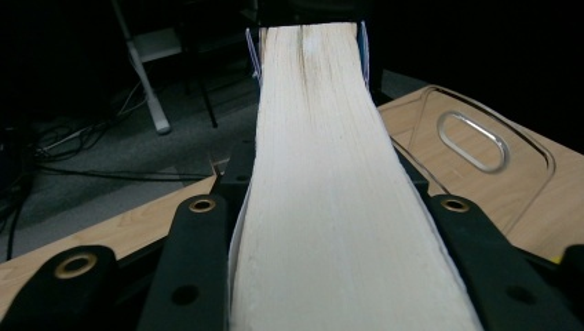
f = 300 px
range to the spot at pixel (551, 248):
33 centimetres.
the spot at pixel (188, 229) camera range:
7 centimetres.
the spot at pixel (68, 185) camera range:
135 centimetres.
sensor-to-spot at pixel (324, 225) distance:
7 centimetres.
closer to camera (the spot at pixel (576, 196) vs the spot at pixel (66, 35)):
The spot at pixel (576, 196).
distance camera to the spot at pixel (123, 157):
147 centimetres.
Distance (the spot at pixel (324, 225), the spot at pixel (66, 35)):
158 centimetres.
